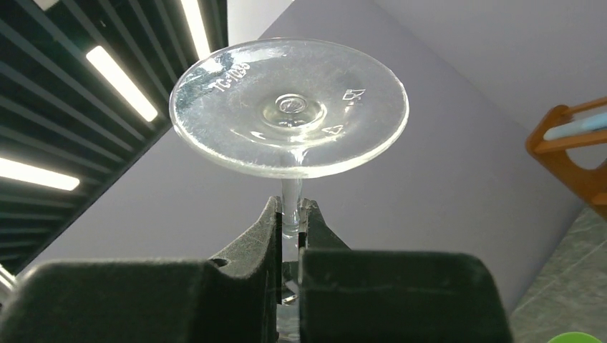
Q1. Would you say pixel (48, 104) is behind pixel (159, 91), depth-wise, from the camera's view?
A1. no

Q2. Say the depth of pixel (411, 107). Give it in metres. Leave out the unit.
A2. 0.76

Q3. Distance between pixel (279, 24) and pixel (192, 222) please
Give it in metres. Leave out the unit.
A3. 0.51

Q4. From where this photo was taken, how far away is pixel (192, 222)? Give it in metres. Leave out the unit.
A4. 0.68

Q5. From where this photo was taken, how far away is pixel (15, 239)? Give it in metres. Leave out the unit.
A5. 2.51

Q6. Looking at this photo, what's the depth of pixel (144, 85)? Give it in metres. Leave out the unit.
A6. 2.53

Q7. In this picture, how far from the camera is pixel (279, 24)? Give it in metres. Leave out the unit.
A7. 0.76

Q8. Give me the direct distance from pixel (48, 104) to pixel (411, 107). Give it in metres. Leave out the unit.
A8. 2.25

